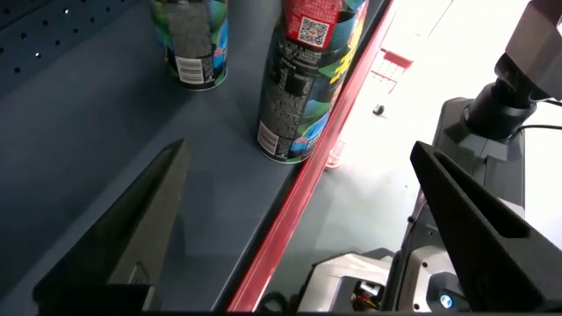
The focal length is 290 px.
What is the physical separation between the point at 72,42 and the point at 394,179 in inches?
54.39

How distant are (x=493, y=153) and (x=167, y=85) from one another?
1.659 feet

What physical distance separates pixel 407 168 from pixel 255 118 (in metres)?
1.338

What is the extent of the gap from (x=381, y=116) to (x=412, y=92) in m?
0.315

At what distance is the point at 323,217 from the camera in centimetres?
125.3

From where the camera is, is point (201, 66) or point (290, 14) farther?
point (201, 66)

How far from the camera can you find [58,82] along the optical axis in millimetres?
303

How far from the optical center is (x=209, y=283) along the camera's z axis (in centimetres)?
22.4

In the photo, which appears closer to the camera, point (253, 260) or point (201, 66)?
point (253, 260)

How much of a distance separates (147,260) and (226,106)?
24.5 centimetres

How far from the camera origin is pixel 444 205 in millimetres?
105

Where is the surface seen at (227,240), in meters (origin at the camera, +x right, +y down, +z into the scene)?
(-0.044, 0.066, 0.243)

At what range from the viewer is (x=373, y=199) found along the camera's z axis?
1352mm

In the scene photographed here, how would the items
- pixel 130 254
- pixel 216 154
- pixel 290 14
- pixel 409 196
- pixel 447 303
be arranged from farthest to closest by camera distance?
pixel 409 196 → pixel 447 303 → pixel 216 154 → pixel 290 14 → pixel 130 254

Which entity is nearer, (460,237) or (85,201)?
(460,237)

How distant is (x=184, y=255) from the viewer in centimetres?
23.3

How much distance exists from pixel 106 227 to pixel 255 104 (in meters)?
0.256

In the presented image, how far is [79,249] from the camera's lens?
0.237 ft

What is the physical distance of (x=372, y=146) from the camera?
1.490 meters

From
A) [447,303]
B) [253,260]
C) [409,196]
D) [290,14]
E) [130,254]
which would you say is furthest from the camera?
[409,196]

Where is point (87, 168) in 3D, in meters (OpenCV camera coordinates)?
(-0.175, 0.006, 0.260)

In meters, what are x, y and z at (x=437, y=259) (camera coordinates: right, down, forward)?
(0.216, 0.133, 0.391)

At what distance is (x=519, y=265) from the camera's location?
0.073 m
